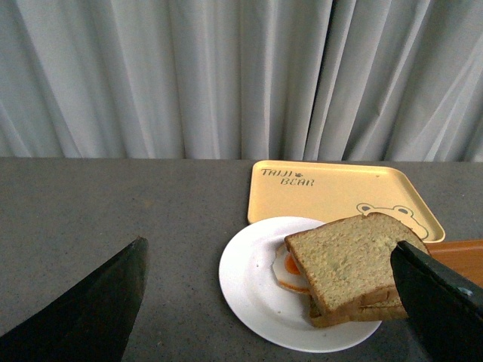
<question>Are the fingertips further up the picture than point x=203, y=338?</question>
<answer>yes</answer>
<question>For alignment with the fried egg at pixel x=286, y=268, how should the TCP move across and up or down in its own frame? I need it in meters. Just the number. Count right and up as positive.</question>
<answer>[0.049, -0.215]</answer>
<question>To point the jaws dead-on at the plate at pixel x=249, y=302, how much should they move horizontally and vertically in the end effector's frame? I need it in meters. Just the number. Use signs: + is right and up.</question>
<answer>[0.001, -0.225]</answer>
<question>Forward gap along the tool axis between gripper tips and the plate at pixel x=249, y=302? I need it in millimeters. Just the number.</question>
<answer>158</answer>
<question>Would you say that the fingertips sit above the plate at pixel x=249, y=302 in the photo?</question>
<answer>yes</answer>
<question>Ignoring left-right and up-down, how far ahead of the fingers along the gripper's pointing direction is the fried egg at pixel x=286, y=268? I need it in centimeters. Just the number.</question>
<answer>20.2</answer>
